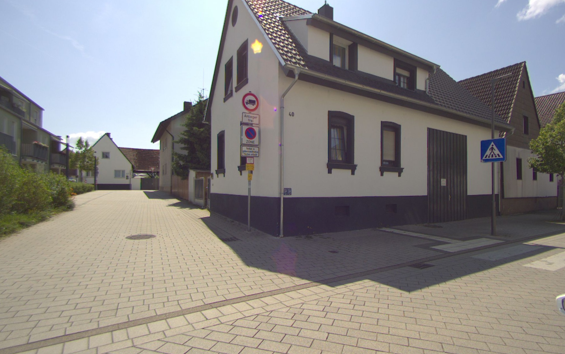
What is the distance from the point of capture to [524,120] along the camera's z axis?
19.4m

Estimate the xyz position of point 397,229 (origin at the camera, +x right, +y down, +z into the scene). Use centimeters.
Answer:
(403, 175, 1025)

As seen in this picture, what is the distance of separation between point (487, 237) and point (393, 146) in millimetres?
4386

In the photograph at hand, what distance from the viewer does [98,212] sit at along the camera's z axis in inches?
525

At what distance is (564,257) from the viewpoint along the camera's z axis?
6524mm

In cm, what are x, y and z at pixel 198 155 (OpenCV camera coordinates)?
(-547, -131, 1930)

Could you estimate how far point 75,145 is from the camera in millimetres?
35389

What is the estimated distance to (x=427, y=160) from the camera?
12.8 m

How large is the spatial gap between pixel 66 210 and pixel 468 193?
64.2 feet

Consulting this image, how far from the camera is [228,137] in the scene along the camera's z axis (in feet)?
40.5

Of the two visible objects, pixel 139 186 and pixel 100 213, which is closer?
pixel 100 213

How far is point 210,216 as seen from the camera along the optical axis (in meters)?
12.6

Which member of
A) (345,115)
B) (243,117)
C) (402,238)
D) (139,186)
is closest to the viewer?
(402,238)

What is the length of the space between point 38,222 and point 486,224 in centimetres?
1690

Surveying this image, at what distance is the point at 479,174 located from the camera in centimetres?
1543

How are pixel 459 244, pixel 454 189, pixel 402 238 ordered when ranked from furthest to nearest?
pixel 454 189 > pixel 402 238 > pixel 459 244

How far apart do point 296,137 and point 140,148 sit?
6983cm

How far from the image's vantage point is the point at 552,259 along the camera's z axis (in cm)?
633

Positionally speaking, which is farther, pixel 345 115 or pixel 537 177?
pixel 537 177

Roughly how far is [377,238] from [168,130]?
87.3 feet

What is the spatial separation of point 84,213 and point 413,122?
571 inches

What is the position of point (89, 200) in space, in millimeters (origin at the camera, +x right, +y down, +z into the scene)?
(-12504, 1465, 19188)

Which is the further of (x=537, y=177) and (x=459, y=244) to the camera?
(x=537, y=177)
